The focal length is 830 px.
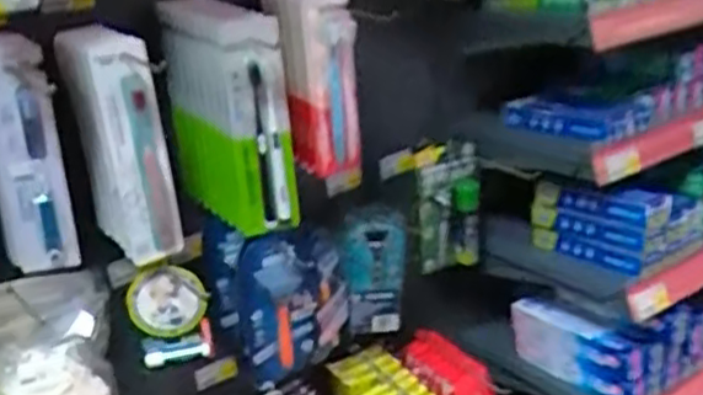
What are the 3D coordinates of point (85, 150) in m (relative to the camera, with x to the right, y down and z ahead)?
(-0.299, -0.052, 0.934)

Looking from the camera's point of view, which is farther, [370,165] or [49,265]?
[370,165]

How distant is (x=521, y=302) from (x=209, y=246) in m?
0.519

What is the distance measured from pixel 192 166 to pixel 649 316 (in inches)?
25.22

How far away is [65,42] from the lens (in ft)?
2.943

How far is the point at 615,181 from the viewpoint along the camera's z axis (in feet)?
3.526

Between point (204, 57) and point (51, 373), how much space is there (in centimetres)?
37.7

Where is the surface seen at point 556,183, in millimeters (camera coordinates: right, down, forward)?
(286, -19, 1165)

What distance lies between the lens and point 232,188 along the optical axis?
976 millimetres

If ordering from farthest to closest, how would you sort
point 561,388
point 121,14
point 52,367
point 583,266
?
point 561,388, point 583,266, point 121,14, point 52,367

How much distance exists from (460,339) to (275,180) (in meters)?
0.647

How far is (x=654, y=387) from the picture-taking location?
118.0cm

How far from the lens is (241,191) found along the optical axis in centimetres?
97.1

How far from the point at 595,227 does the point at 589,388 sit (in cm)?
26.0

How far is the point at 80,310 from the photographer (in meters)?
0.930

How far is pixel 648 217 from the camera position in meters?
1.081

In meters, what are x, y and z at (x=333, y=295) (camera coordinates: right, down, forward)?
(-0.027, 0.146, 1.244)

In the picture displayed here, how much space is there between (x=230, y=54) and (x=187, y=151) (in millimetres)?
203

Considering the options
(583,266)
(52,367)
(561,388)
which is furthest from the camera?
(561,388)

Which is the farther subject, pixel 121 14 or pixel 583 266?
pixel 583 266

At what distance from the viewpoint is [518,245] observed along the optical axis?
1.371 meters

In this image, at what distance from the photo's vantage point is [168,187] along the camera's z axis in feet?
3.033

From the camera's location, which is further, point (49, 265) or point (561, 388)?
point (561, 388)
